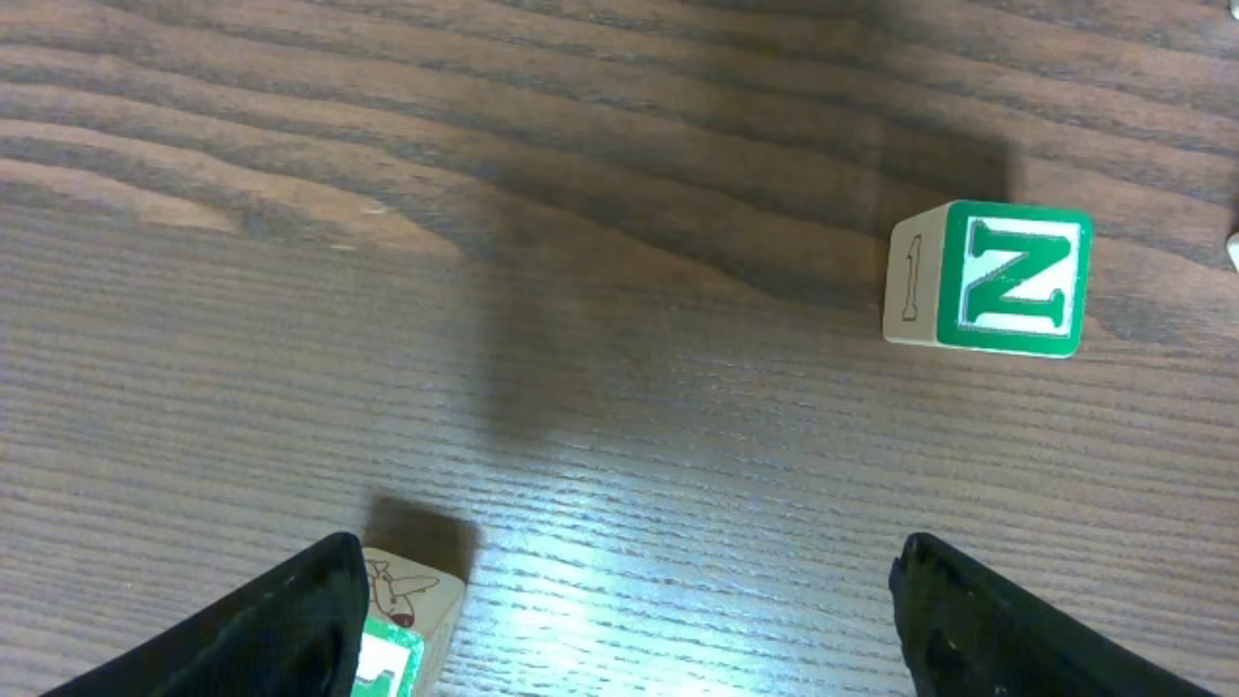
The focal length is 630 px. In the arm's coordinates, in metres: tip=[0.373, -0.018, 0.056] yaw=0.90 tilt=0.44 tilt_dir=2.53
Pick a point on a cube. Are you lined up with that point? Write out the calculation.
Cube: pixel (988, 268)
Where the gripper would land: (628, 478)
Error right in the picture ≈ 0.072 m
Error up in the picture ≈ 0.051 m
Picture right, in the arm's axes = (cos(yaw), sin(yaw)) = (cos(0.90), sin(0.90)) = (0.622, 0.783)
Picture up, in the arm's axes = (-sin(yaw), cos(yaw)) = (-0.783, 0.622)
Move = error right × picture right + error up × picture up = 0.072 × (0.622, 0.783) + 0.051 × (-0.783, 0.622) = (0.005, 0.088) m
Goal = tip + move = (0.373, -0.018) + (0.005, 0.088) = (0.378, 0.070) m
Distance to move = √(0.005² + 0.088²) = 0.088 m
Lined up (within 0.02 m)? 0.088 ≥ 0.02, so no
